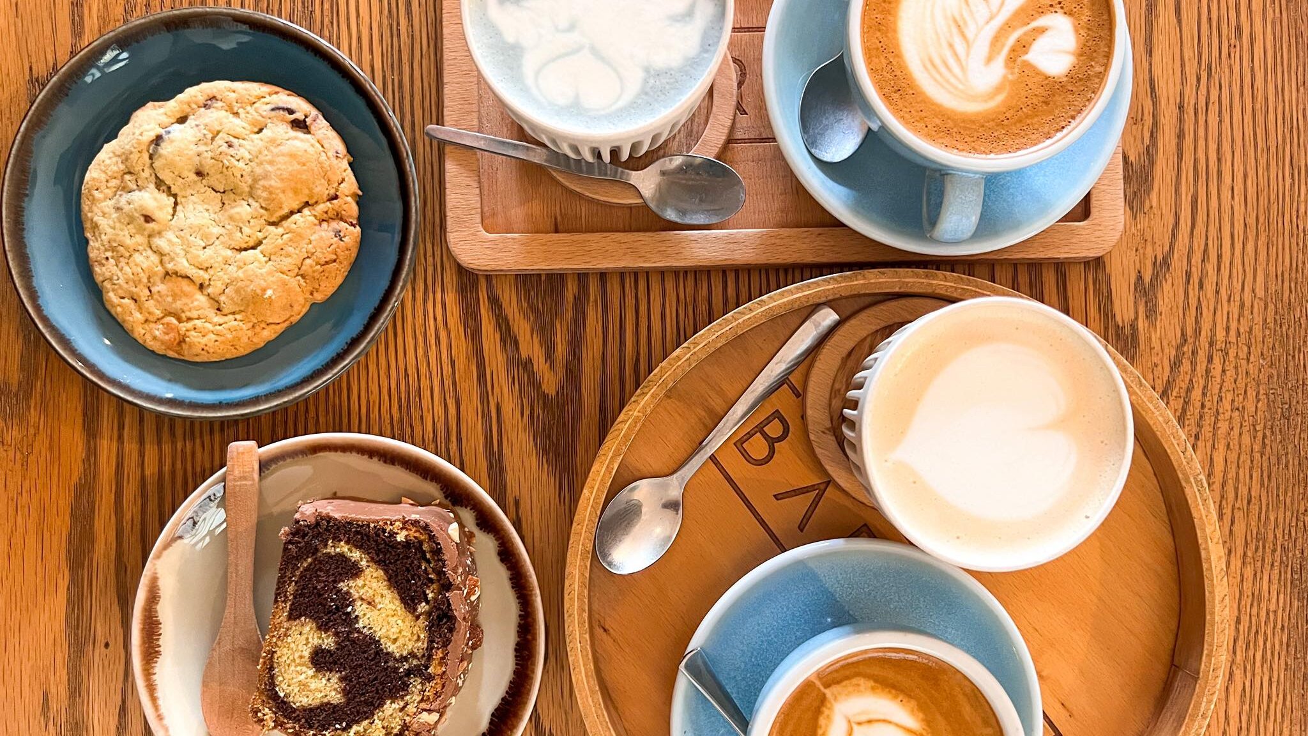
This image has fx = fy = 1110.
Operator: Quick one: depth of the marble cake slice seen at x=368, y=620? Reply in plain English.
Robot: The depth of the marble cake slice seen at x=368, y=620 is 44.4 centimeters.
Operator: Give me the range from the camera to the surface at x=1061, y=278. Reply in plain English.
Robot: Relative to the camera, the surface at x=1061, y=278 sits at a depth of 47.0 centimeters.
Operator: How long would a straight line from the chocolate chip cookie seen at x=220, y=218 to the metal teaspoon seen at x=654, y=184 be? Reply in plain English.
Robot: Going straight from the chocolate chip cookie seen at x=220, y=218 to the metal teaspoon seen at x=654, y=184 covers 17.3 centimeters.
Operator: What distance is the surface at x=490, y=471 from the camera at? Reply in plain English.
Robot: The camera is separated from the surface at x=490, y=471 by 47.1 centimeters.
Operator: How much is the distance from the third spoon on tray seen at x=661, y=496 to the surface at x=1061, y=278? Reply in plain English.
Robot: Taking depth into account, the third spoon on tray seen at x=661, y=496 and the surface at x=1061, y=278 are 19.4 centimeters apart.
